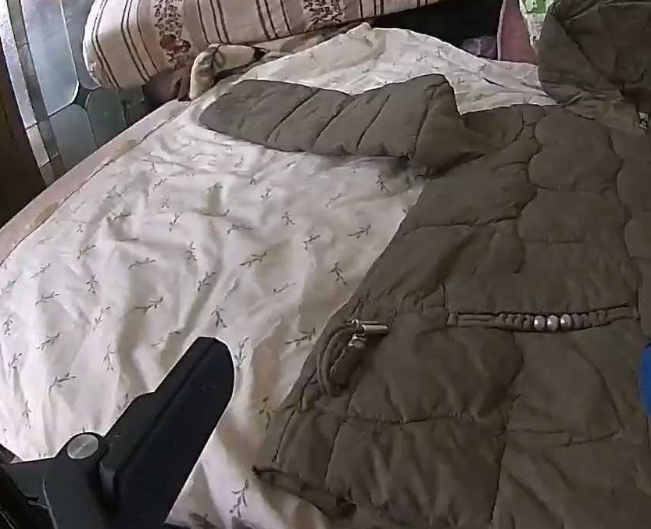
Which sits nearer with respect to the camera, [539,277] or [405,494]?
[405,494]

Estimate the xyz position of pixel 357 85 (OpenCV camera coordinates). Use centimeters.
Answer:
(4.4, -27.6, 71.2)

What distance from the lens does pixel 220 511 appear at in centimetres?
24.3

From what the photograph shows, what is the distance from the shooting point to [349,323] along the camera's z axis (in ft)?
1.014

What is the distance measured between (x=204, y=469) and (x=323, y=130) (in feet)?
1.404

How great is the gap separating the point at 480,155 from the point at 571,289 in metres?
0.218

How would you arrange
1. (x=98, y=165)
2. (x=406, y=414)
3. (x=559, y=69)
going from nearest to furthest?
(x=406, y=414)
(x=559, y=69)
(x=98, y=165)

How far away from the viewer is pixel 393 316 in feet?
1.063

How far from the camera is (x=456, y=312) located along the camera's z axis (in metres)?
0.318

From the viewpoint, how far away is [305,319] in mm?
348

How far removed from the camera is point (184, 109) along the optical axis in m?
0.722

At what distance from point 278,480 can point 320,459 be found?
0.029m

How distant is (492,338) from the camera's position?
293 millimetres

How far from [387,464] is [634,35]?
584 millimetres

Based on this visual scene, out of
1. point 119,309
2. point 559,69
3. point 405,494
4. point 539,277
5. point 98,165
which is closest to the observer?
point 405,494

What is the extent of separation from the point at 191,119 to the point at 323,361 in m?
0.532

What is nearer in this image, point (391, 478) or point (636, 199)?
point (391, 478)

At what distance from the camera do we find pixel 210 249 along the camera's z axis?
43.5 centimetres

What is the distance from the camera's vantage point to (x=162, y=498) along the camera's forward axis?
3.19 inches

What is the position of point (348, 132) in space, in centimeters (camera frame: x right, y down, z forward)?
(2.5, -15.1, 53.8)

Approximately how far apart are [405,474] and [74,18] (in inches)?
43.82

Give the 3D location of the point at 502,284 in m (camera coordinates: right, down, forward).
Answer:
(0.128, 0.017, 0.334)

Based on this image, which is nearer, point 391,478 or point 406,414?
point 391,478
